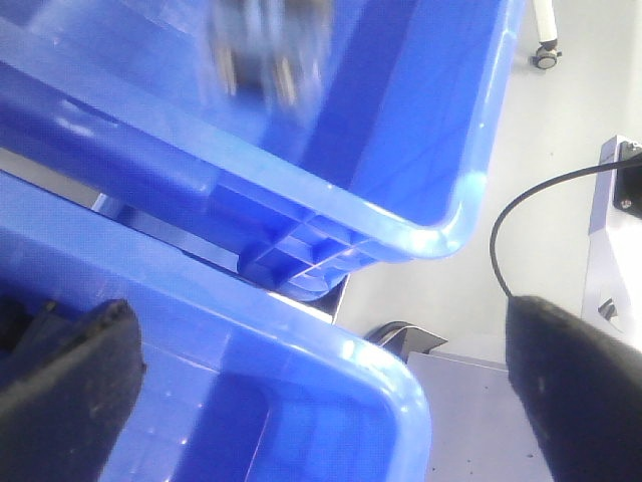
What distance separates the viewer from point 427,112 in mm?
310

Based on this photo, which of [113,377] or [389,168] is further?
[389,168]

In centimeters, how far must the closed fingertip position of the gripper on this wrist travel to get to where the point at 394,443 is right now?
8.5

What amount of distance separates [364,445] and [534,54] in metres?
1.62

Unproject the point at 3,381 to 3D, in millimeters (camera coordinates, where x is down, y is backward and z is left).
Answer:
(24, -76, 49)

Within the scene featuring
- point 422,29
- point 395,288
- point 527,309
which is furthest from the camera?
point 395,288

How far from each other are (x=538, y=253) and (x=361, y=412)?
1.16 meters

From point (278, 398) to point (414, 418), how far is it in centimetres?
13.6

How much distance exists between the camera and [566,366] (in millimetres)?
93

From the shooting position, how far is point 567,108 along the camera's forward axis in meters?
1.51

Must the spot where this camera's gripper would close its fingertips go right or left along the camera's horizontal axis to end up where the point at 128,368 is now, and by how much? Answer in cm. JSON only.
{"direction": "left", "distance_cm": 4.2}

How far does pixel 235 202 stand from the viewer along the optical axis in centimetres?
23.0

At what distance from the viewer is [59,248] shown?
158mm

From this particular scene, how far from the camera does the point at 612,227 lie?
479 mm

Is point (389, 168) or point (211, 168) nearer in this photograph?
point (211, 168)

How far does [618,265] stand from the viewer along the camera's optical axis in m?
0.48

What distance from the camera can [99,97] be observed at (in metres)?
0.18

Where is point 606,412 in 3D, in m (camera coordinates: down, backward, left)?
(0.031, -0.082, -0.047)

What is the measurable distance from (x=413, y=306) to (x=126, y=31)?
0.93 metres

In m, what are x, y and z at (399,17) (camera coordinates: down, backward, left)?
(-0.189, -0.463, -0.073)

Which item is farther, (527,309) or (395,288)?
(395,288)

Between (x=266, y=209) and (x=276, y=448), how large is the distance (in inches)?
6.09

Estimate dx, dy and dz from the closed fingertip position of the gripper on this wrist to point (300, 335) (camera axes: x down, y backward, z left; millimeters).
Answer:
(8, -62, 7)

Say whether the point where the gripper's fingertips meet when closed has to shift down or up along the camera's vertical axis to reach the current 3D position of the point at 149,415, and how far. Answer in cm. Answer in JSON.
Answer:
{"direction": "down", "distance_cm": 8.0}

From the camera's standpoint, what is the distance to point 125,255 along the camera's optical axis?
164mm

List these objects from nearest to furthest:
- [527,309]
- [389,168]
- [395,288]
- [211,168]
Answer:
[527,309] → [211,168] → [389,168] → [395,288]

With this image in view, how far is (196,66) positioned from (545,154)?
1.29 metres
